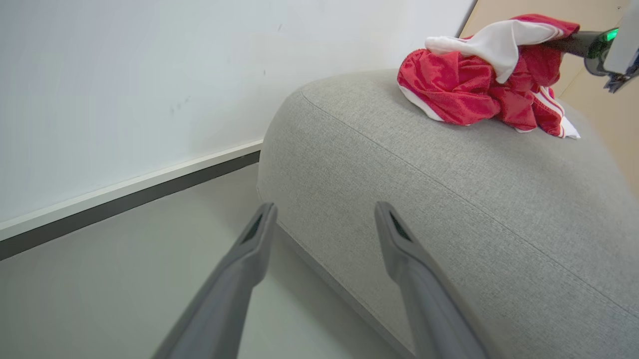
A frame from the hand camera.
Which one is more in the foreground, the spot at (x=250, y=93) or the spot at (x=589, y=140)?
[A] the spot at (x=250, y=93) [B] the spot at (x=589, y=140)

B

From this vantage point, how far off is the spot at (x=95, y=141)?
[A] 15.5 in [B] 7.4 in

A

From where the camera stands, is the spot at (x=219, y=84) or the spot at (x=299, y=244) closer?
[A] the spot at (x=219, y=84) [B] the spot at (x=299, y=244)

B

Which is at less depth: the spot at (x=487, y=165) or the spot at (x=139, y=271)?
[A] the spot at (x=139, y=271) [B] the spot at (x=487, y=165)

B

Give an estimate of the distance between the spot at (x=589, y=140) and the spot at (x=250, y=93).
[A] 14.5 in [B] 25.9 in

B

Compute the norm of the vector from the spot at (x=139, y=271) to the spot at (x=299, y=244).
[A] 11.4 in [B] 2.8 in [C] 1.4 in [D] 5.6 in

A

